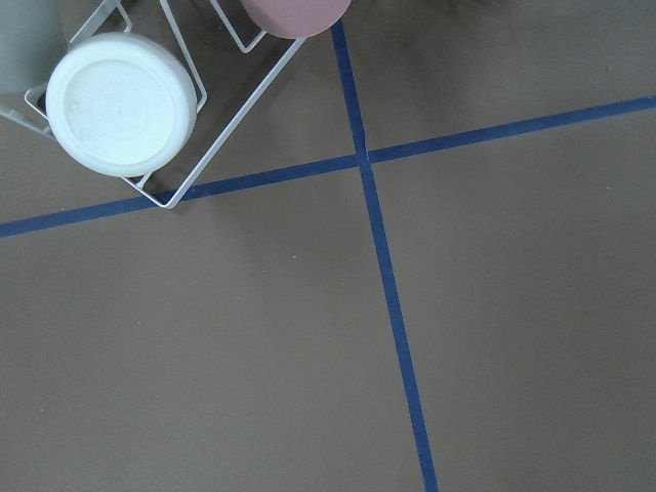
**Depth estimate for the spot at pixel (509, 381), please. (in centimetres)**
37.3 cm from the camera.

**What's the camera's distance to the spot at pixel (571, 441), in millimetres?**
About 376 mm from the camera.

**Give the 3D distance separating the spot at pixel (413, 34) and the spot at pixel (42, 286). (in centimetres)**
Close to 34.2 cm.

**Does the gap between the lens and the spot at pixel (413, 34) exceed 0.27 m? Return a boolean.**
True

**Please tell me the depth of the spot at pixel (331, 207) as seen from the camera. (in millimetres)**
Approximately 367 mm.

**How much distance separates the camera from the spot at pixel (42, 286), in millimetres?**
It's roughly 358 mm from the lens.

